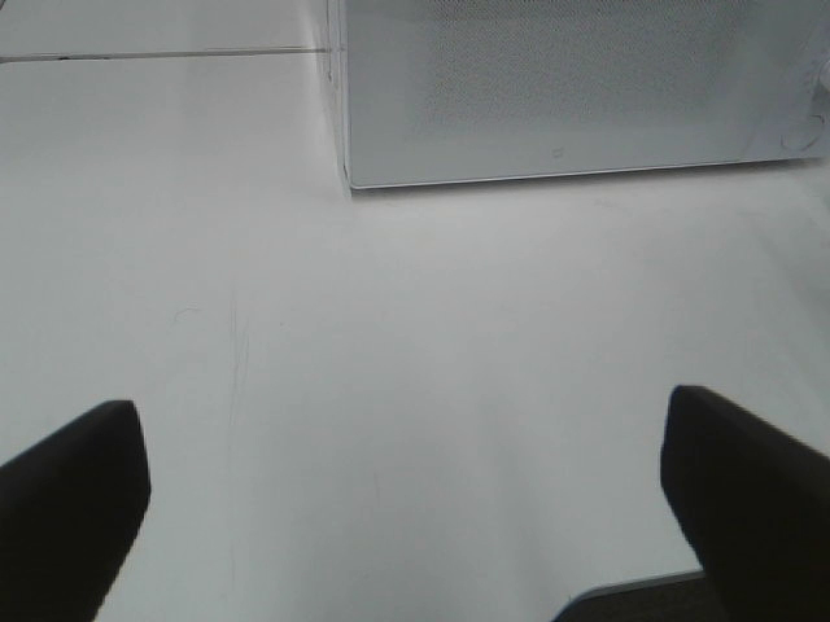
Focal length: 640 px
1. Is the target, the microwave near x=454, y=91, left or right of where the fingers are?
Right!
2. How far ahead along the tool axis is the microwave from the TCP, in centimeters?
That'd be 37.9 cm.
3. Which way, up or down in the wrist camera picture, should the jaws move so they point straight at the microwave?
Up, toward the microwave.
